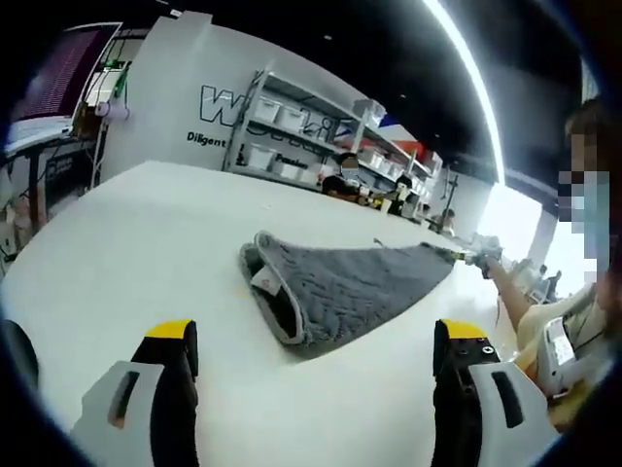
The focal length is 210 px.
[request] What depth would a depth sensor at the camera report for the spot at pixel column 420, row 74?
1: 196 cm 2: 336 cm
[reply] 1
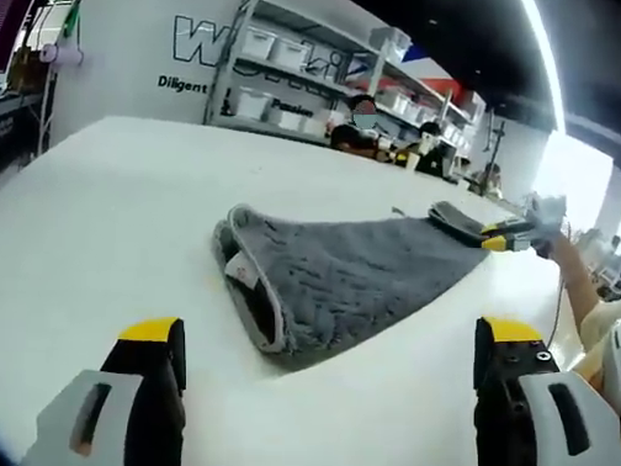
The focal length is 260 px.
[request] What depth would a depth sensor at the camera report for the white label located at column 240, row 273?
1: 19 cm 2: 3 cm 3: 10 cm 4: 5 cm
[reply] 1
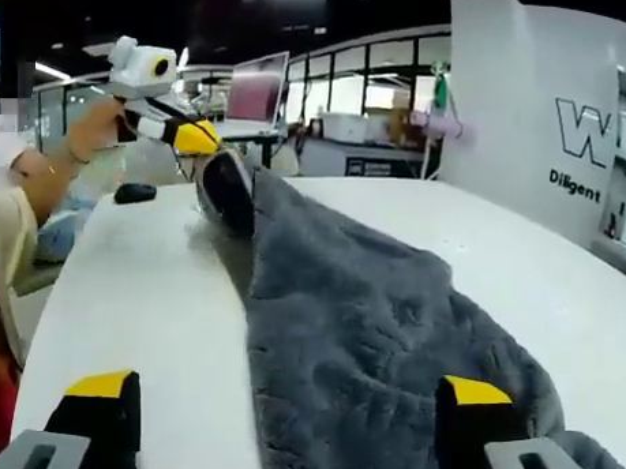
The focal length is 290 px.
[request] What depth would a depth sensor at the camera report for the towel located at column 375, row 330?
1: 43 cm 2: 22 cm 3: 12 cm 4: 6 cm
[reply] 2
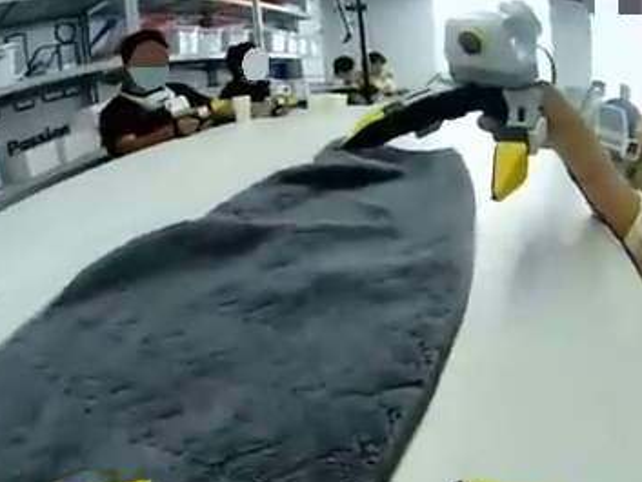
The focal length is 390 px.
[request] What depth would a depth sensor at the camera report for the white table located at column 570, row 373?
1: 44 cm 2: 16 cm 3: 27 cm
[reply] 2
